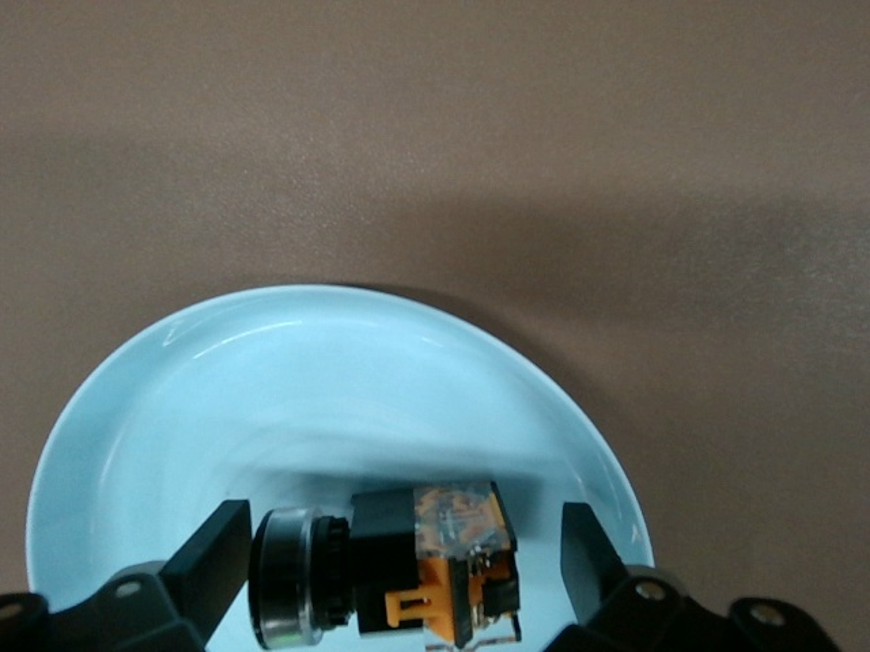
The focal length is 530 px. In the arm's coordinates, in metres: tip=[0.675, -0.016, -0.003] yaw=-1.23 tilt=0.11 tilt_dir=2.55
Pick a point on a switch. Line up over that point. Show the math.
Switch: at (435, 564)
Where the gripper would land: (406, 530)
Offset right in the image ≈ 0.013 m
Offset up in the image ≈ 0.010 m, ignoring height (the point only appears below the landing spot because of the viewpoint)
Image right, in the arm's axes = (cos(yaw), sin(yaw)) = (cos(-1.23), sin(-1.23)) = (0.334, -0.942)
Image up, in the arm's axes = (-sin(yaw), cos(yaw)) = (0.942, 0.334)
Move = offset right · image right + offset up · image up = 0.013 · (0.334, -0.942) + 0.010 · (0.942, 0.334) = (0.014, -0.009) m
New position = tip + move = (0.675, -0.016) + (0.014, -0.009) = (0.689, -0.025) m
Length of the move = √(0.014² + (-0.009)²) = 0.017 m
Lined up before moving (within 0.02 m)? 0.017 < 0.02, so yes
